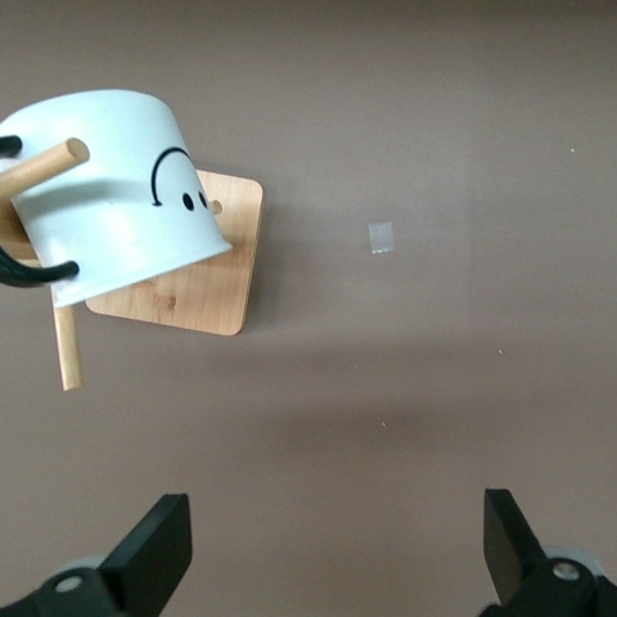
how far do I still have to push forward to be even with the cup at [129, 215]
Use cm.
About 7.6 cm.

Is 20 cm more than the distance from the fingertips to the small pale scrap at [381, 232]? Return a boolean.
False

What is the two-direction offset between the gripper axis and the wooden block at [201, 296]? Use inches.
Left 6.5 in, up 2.0 in.

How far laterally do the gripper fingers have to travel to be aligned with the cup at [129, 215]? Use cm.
Left 10.3 cm.

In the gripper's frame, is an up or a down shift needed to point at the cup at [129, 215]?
Up.

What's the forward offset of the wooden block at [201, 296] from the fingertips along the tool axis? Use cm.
About 34.8 cm.

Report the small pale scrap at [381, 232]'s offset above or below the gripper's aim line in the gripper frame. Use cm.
Up 11.6 cm.

